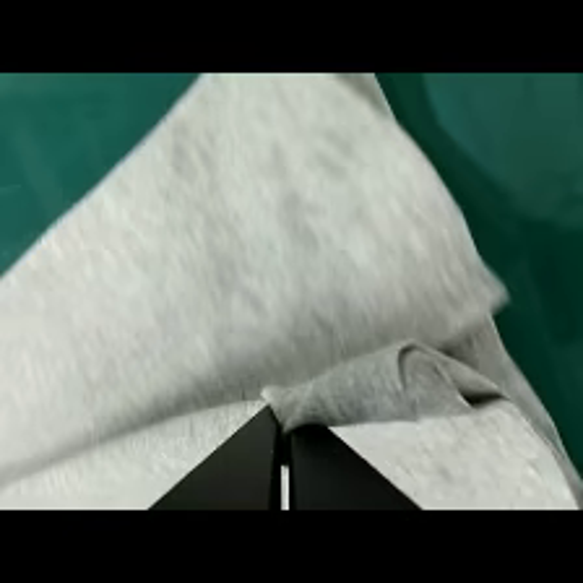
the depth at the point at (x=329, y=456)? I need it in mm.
approx. 127 mm
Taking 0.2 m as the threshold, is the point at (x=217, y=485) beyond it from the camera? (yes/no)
no
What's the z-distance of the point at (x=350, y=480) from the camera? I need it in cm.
approx. 11.5 cm
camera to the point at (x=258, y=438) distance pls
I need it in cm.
approx. 13.8 cm
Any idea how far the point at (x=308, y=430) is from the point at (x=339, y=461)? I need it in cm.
approx. 2.0 cm
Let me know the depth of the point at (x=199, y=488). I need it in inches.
approx. 4.4 in
